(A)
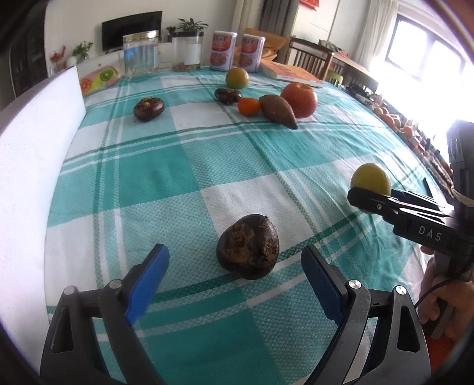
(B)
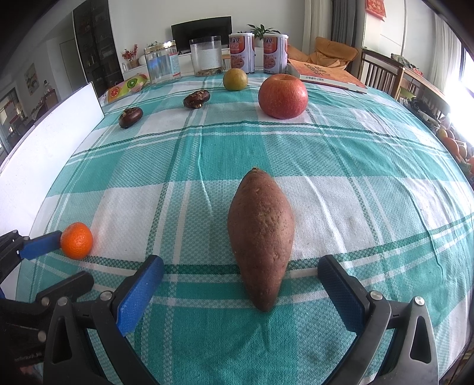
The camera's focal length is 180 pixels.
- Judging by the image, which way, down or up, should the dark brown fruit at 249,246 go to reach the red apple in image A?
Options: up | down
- up
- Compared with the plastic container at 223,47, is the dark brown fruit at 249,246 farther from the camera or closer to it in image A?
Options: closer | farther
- closer
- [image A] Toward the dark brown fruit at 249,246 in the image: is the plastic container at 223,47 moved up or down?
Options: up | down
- down
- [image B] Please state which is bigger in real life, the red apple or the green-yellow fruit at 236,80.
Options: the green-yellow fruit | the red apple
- the red apple
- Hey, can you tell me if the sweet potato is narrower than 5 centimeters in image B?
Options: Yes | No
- Yes
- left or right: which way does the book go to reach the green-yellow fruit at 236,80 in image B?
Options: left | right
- left
